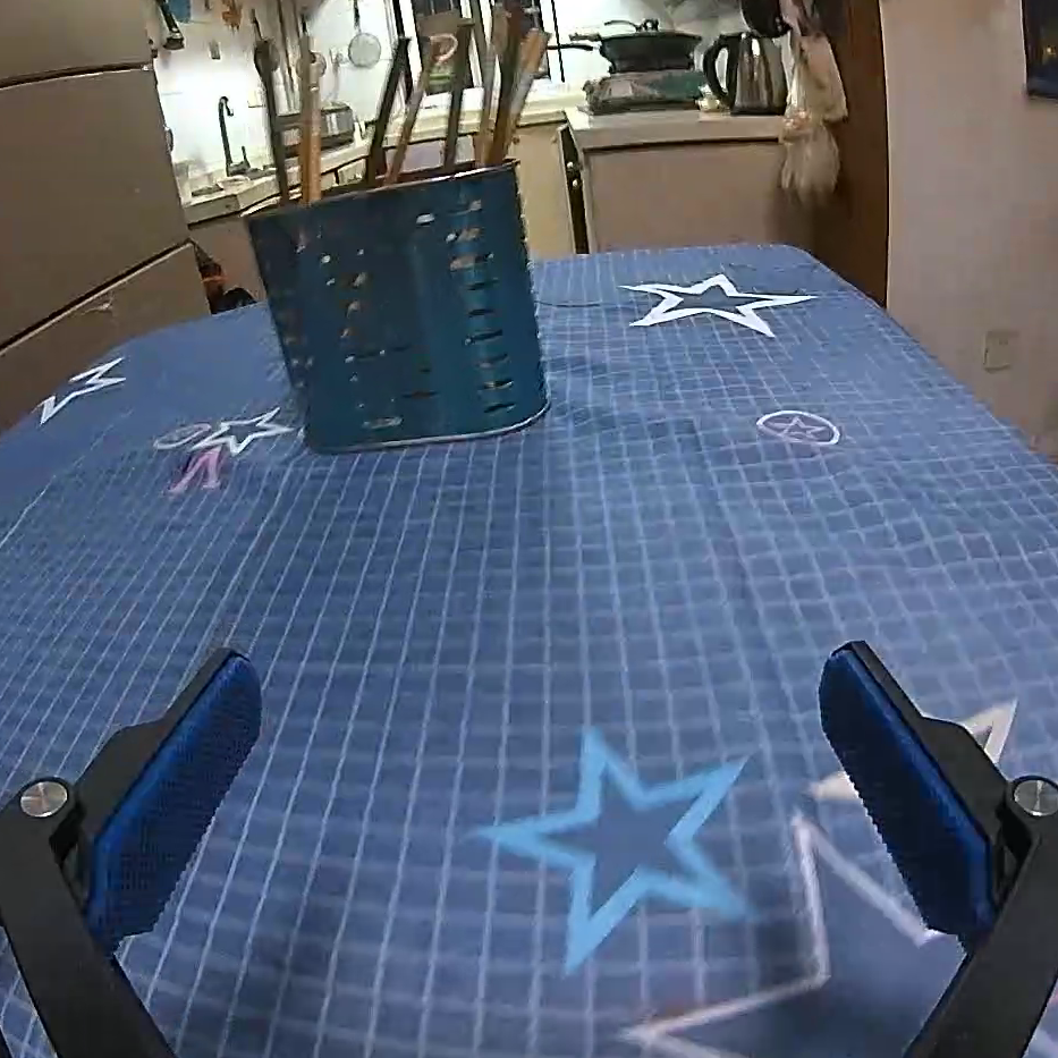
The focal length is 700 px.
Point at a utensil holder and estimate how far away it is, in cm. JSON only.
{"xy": [397, 289], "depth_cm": 33.8}
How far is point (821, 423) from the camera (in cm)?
33.9
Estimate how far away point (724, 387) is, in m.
0.389
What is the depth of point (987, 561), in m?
0.227
